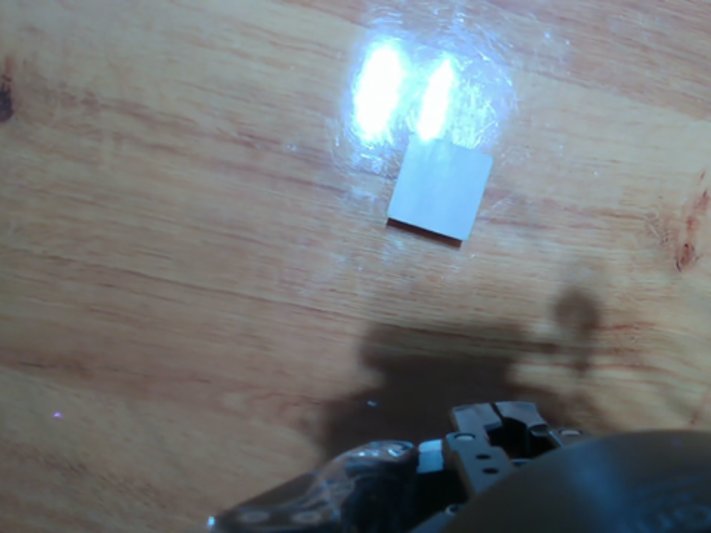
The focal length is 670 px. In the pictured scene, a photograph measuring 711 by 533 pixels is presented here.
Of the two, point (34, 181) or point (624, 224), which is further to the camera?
point (34, 181)

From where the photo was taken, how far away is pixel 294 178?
42.7 centimetres

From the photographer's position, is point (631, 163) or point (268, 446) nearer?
point (631, 163)

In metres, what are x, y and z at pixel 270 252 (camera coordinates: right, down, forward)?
(-0.055, -0.009, 0.433)

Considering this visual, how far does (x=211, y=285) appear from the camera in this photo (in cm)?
43.8

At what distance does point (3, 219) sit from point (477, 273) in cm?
30.7

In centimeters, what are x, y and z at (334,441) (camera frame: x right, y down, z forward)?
(-1.4, 11.5, 44.1)

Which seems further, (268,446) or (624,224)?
(268,446)

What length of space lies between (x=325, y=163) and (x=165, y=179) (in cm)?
10.3

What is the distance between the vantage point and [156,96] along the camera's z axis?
1.409 feet

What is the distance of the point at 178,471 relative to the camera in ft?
1.48

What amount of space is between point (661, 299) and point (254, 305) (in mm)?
259

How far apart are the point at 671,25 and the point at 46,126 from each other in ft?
1.29

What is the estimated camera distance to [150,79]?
0.43 meters

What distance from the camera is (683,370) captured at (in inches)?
16.50

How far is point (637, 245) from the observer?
0.41 metres

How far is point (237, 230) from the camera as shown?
1.421 feet

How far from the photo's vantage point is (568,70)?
40.8cm

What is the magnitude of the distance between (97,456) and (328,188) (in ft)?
0.78

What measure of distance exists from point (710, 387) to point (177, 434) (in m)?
0.35

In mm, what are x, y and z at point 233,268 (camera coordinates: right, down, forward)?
(-79, 1, 436)
